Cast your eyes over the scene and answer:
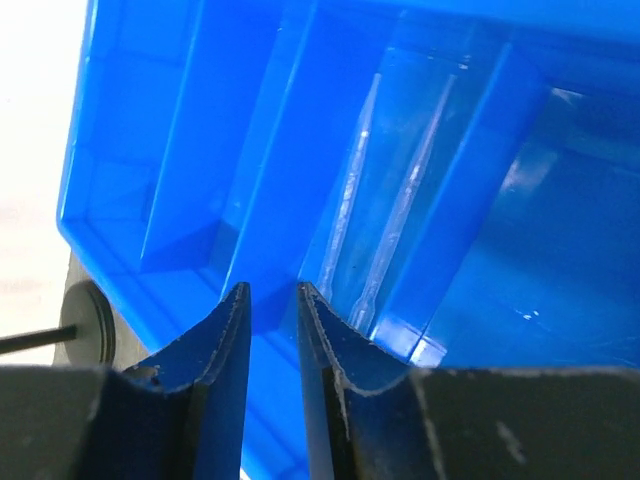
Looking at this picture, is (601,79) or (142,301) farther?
(142,301)

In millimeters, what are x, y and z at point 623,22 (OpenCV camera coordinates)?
(66, -48, 102)

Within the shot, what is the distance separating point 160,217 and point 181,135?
55mm

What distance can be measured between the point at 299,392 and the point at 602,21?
0.641 ft

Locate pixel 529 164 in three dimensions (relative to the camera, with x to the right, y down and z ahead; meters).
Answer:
(0.086, -0.031, 0.188)

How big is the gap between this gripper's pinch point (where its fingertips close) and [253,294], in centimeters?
9.7

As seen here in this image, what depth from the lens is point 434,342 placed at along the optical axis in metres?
0.216

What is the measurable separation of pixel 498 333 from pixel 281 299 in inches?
4.78

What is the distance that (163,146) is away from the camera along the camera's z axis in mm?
331

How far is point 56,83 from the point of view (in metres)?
0.430

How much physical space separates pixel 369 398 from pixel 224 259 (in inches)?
10.83

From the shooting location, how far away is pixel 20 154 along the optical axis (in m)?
0.435

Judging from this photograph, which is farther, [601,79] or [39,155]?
[39,155]

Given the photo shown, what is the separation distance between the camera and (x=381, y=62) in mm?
223

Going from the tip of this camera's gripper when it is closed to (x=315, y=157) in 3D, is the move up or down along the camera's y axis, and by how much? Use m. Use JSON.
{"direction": "up", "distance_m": 0.060}

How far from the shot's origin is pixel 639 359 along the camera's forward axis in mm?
169

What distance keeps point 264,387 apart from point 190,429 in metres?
0.177

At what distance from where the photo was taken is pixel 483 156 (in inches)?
6.37

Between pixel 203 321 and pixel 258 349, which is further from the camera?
pixel 258 349

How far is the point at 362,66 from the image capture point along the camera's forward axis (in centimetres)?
21.6

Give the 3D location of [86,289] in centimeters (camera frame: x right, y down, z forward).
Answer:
(-25.3, 5.4, 44.4)

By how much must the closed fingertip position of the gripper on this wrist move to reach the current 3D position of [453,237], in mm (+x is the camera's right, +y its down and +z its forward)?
(70, -18, 32)

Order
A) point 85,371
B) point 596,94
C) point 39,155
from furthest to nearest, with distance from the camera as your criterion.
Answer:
point 39,155 → point 596,94 → point 85,371

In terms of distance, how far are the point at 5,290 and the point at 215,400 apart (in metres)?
0.567

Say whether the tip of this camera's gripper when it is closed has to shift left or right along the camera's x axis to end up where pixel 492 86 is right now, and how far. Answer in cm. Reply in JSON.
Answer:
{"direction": "right", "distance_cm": 7.0}

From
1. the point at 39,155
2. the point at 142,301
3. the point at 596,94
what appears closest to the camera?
the point at 596,94

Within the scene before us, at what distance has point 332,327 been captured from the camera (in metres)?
0.100
